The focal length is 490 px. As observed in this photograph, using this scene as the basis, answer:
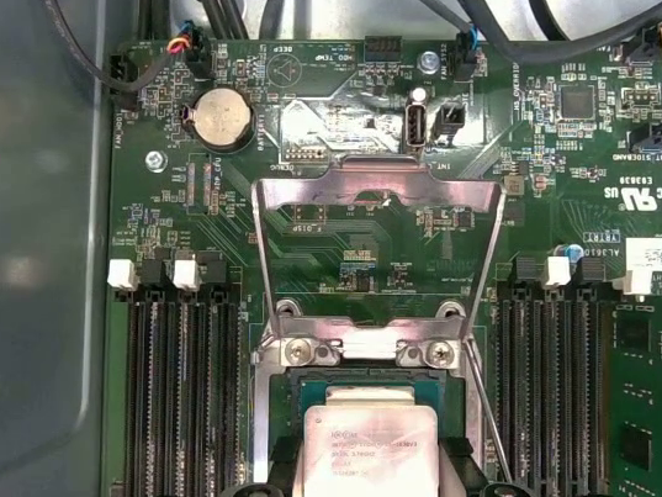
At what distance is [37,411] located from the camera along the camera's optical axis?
0.136m

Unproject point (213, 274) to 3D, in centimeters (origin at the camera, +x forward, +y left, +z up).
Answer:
(15.3, 3.6, -0.8)

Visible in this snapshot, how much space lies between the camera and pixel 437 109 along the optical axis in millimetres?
170

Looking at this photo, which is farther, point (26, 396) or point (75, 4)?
point (75, 4)

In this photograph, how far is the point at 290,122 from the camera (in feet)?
0.565

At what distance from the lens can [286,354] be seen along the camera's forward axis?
0.525ft

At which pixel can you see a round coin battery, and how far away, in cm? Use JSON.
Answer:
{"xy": [220, 117], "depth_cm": 16.7}

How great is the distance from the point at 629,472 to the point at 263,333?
122mm

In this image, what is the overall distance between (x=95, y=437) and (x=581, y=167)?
7.42 inches

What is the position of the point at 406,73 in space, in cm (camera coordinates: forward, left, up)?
(17.2, -2.6, 6.1)

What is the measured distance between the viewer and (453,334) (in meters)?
0.160

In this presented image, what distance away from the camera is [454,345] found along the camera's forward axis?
0.523ft

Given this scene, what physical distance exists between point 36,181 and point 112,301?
0.046 m

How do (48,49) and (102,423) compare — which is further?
(102,423)

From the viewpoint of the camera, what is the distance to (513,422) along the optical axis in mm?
157

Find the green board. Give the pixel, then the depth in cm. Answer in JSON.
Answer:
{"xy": [568, 189], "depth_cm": 16.6}

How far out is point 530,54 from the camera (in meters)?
0.158

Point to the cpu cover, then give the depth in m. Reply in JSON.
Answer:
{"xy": [310, 191], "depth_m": 0.167}

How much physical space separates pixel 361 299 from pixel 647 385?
0.089 meters
